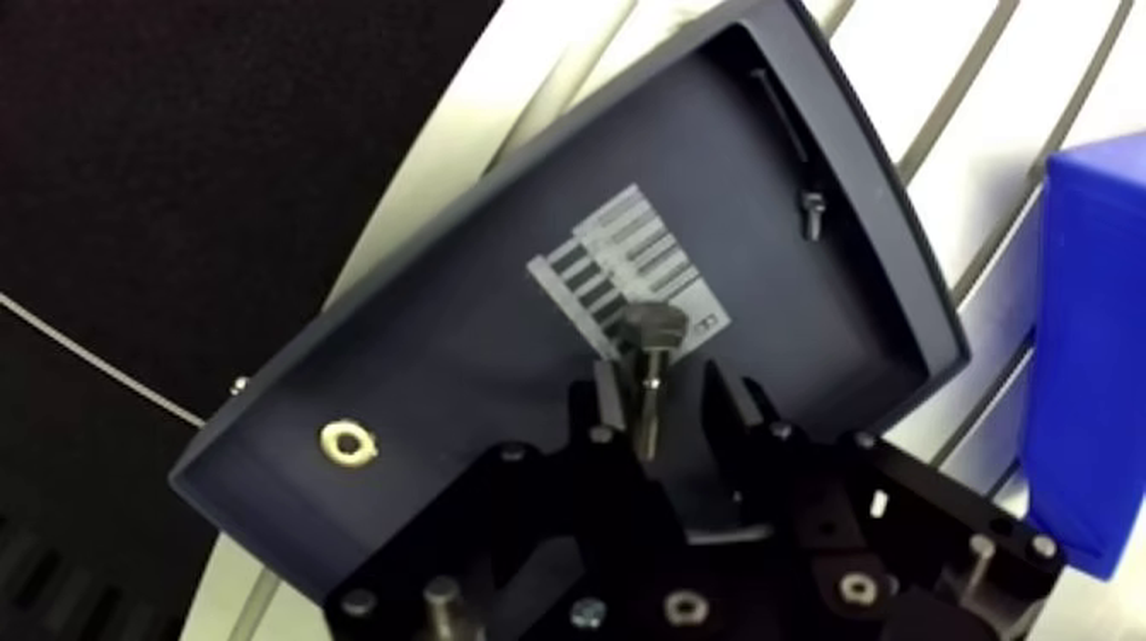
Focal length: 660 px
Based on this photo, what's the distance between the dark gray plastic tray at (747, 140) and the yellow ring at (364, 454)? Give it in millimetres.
143 mm
